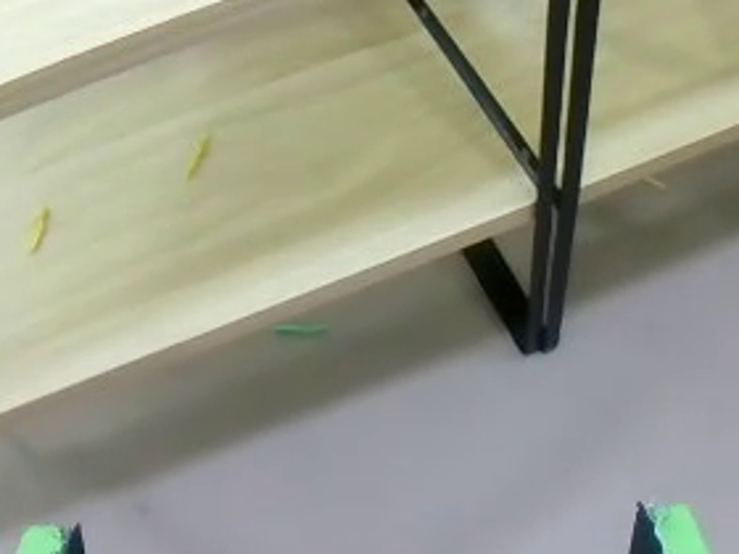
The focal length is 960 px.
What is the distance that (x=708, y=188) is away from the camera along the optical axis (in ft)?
2.166

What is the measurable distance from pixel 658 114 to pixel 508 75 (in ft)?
0.284

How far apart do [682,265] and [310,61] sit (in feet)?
0.936

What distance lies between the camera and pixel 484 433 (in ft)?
1.901

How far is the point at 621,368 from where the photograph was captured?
0.594 metres

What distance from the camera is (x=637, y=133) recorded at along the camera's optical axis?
0.489m

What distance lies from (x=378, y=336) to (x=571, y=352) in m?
0.125

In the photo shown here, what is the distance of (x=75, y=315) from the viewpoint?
46.2 cm

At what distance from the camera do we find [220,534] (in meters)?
0.559

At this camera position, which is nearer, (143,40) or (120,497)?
(143,40)

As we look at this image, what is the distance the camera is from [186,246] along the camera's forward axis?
1.574ft

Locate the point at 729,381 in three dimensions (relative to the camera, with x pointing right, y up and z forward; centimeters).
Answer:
(23.0, -6.6, 58.1)

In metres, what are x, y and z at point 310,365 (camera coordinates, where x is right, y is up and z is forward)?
(-0.038, -0.057, 0.615)

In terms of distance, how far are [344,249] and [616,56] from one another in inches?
7.69

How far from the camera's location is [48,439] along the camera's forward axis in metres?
0.603

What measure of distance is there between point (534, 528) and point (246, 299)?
22.5 centimetres

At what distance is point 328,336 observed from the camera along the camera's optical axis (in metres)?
0.625

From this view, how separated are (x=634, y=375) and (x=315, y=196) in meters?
0.244

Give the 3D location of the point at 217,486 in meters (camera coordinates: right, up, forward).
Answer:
(-0.093, -0.129, 0.576)

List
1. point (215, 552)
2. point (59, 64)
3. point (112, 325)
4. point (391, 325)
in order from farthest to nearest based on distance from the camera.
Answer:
point (391, 325) → point (215, 552) → point (112, 325) → point (59, 64)

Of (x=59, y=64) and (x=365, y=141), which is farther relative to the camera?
(x=365, y=141)

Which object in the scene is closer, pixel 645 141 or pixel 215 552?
pixel 645 141

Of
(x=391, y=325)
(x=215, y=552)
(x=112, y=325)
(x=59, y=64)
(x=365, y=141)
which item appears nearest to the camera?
(x=59, y=64)
